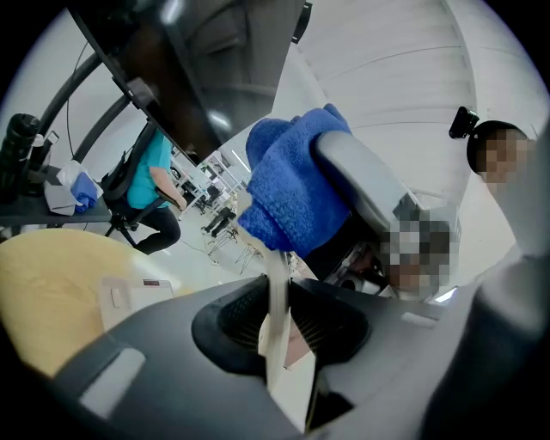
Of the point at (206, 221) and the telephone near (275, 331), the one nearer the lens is the telephone near (275, 331).
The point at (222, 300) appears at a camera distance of 4.8 centimeters.
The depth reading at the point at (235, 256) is 307.0 centimeters.
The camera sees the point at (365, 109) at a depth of 121.1 centimeters.
